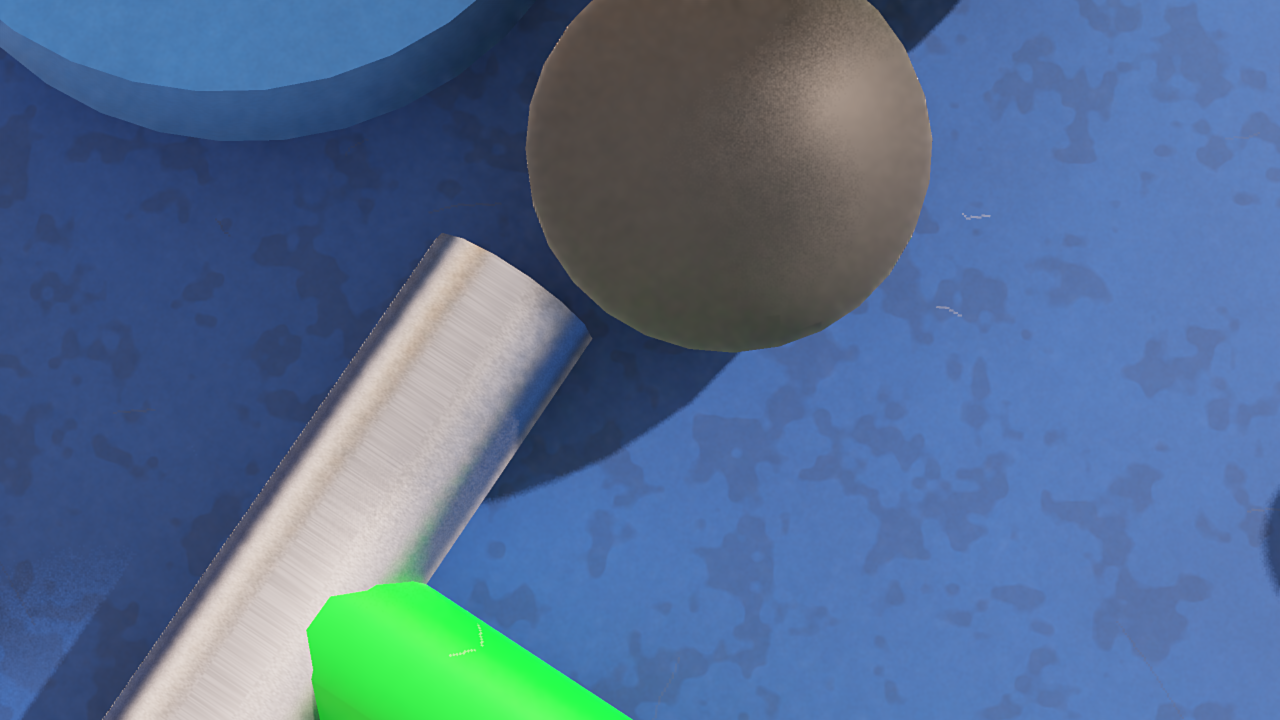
What's the distance to the ball @ <728, 163> from the camera position in mm?
=> 374
camera to the spot at pixel <321, 377> distance pls
(in mm)
=> 423
Say the depth of the spot at pixel <506, 282>. (in mm)
=> 400
Say the depth of the spot at pixel <513, 283>. (in mm)
=> 400
Estimate, in the real 3D scene, the distance from the spot at pixel <660, 135> to the ball @ <728, 163>. (in mm)
=> 10
